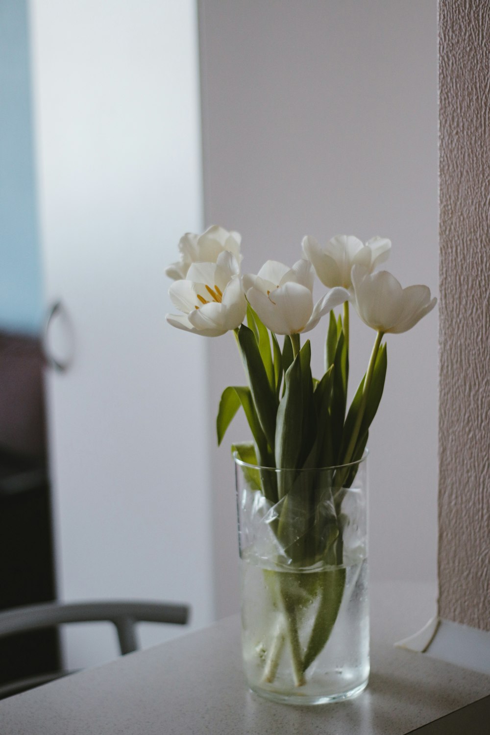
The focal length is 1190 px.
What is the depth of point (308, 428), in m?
1.00
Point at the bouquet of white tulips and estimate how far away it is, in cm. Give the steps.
Position in the image: (287, 377)
Edge pixels: (302, 682), (306, 237)
Size in the image = sqrt((306 - 302)**2 + (682 - 237)**2) = 445 px
Real size ~ 37.1 cm
Distance from the camera = focal length * real size / size in the image = 1190 * 37.1 / 445 = 99.2 cm
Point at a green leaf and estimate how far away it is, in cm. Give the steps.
Position in the image: (338, 395)
Edge pixels: (335, 461), (341, 332)
Size in the image = sqrt((341 - 335)**2 + (461 - 332)**2) = 129 px
Real size ~ 11.1 cm
Distance from the camera = focal length * real size / size in the image = 1190 * 11.1 / 129 = 102.4 cm
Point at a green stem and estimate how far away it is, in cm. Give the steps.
Position in the image: (363, 401)
Edge pixels: (347, 464), (380, 331)
Size in the image = sqrt((380 - 347)**2 + (464 - 331)**2) = 137 px
Real size ~ 11.6 cm
Distance from the camera = focal length * real size / size in the image = 1190 * 11.6 / 137 = 100.8 cm
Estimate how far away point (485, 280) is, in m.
1.06
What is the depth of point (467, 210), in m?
1.08
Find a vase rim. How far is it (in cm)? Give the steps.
Position in the image: (302, 468)
Edge pixels: (236, 464), (365, 461)
Size in the image = sqrt((365 - 236)**2 + (464 - 461)**2) = 129 px
Real size ~ 11.1 cm
Distance from the camera = focal length * real size / size in the image = 1190 * 11.1 / 129 = 102.4 cm
